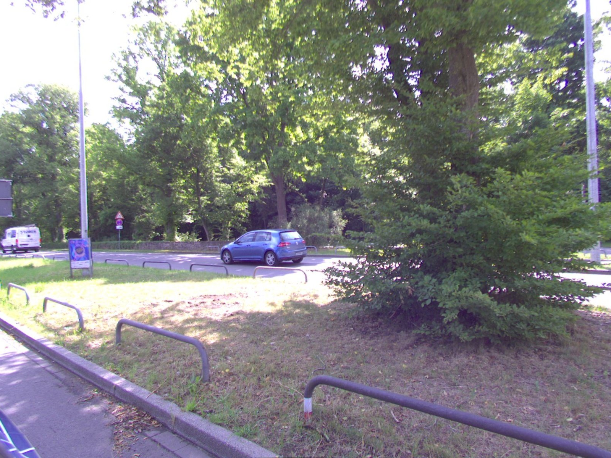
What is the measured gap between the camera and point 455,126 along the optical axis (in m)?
4.34

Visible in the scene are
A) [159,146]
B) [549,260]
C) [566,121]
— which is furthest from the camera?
[159,146]

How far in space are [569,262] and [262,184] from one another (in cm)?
2952

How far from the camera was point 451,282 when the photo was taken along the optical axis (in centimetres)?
402

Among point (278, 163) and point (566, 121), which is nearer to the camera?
point (566, 121)

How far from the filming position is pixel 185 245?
31.2m

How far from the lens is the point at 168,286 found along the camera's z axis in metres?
9.17

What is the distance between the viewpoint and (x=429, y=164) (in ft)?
17.4

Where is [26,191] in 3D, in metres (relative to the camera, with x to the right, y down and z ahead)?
(-37.05, -4.93, 49.92)

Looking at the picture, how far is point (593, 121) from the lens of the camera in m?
11.1

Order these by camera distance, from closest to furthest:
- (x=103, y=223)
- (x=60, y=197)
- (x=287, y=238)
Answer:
1. (x=287, y=238)
2. (x=103, y=223)
3. (x=60, y=197)

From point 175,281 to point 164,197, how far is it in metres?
29.3

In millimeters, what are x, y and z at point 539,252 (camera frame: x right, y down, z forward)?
(2336, 229, 3849)

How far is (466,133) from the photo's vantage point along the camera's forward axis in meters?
4.24

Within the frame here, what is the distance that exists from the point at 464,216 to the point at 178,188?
3022 cm

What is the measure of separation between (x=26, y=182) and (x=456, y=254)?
6366 cm

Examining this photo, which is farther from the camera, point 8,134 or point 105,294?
point 8,134

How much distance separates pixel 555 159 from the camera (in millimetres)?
4614

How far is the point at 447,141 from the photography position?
14.9 ft

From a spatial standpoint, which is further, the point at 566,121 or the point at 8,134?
the point at 8,134

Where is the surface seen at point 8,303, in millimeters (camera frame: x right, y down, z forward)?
(-5917, 1453, 7476)

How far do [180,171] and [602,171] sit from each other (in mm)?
27939

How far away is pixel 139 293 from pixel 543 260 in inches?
296
